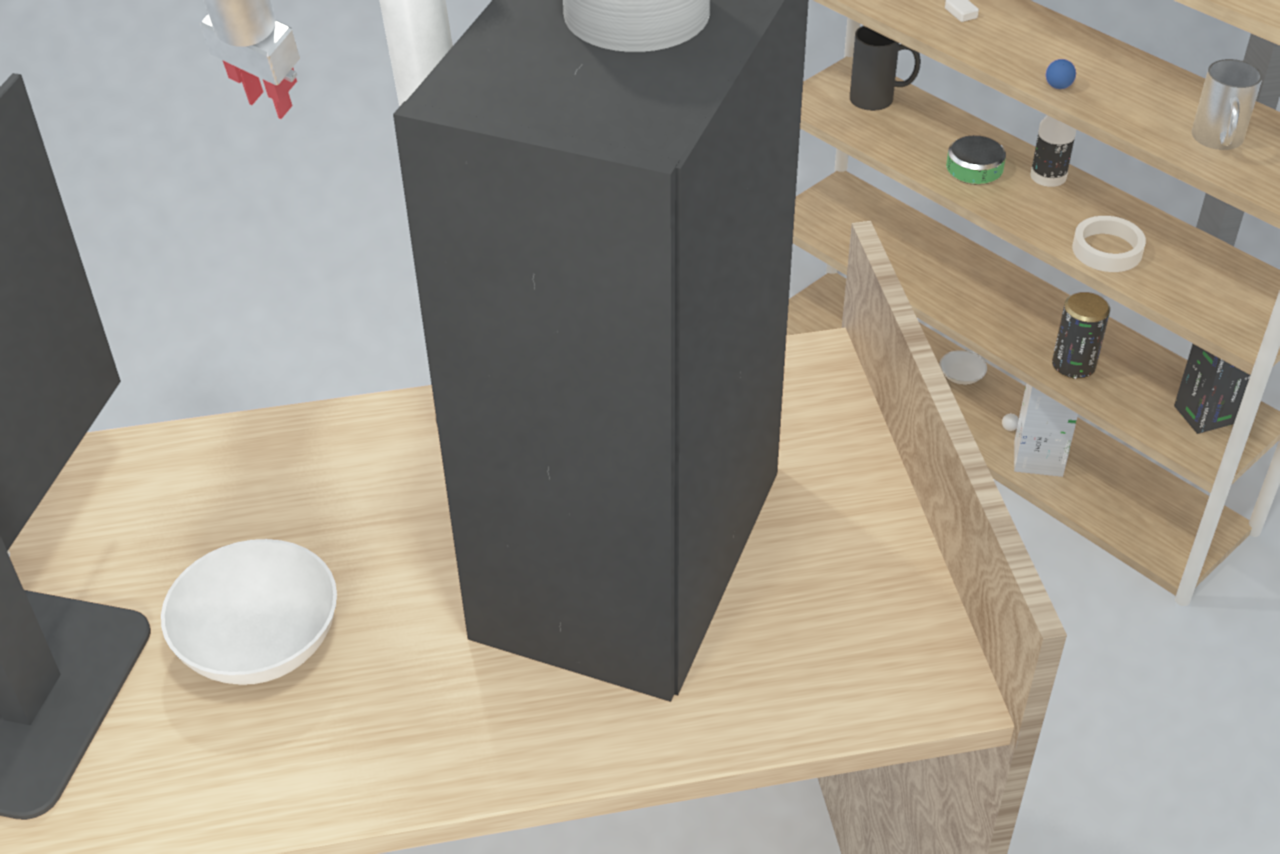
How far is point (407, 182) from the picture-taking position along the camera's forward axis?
111.4cm

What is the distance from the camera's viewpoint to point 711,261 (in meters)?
1.161

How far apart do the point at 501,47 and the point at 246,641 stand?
0.620 m

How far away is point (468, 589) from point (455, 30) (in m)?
2.469

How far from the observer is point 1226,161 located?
2076mm

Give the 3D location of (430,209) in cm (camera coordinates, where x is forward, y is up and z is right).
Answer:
(112.3, 14.9, -14.4)

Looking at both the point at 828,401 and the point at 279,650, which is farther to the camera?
the point at 828,401

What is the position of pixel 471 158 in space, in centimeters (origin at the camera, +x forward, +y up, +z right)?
(107.8, 17.7, -11.1)

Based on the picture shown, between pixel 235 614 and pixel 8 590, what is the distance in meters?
0.217

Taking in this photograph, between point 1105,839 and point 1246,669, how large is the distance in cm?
38.0

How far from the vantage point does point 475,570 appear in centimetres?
139.3

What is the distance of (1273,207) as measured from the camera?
200.7 centimetres

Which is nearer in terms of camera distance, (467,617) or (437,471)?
(467,617)

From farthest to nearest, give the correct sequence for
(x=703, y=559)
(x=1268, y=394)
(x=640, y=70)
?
(x=1268, y=394)
(x=703, y=559)
(x=640, y=70)

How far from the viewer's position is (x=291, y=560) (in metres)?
1.488

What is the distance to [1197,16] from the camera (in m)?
3.646

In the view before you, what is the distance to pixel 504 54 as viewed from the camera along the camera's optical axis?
1127 millimetres
